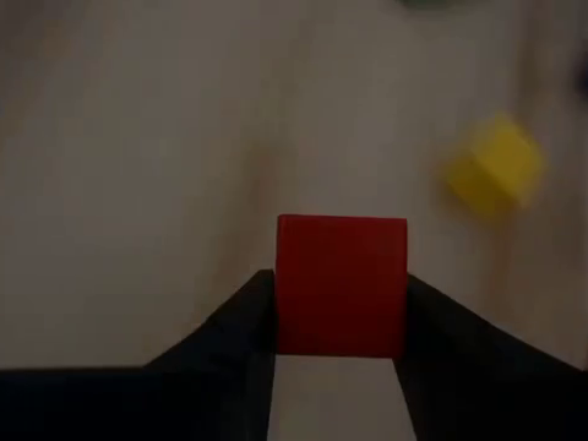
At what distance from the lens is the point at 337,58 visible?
0.695 ft

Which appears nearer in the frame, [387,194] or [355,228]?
[355,228]

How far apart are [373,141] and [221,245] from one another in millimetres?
93

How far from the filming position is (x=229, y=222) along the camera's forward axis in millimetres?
178

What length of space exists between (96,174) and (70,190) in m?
0.012

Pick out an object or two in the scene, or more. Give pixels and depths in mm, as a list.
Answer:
- small red cube [342,284]: 86 mm

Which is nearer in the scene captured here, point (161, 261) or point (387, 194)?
point (161, 261)

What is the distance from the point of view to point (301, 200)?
0.612 ft

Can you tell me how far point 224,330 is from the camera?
7.1 centimetres

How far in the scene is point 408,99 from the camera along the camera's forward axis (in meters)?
0.213

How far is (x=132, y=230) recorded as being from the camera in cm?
16.9

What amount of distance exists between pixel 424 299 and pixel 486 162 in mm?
116

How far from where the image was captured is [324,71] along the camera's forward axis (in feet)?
0.683

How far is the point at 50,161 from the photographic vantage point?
17.1 centimetres

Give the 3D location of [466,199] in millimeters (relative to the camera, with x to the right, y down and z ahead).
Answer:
(87, -11, 199)

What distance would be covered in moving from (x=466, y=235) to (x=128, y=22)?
19.8cm

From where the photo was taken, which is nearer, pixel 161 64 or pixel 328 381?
pixel 328 381

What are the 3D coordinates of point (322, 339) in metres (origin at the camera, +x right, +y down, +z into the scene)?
(0.006, 0.026, 0.085)
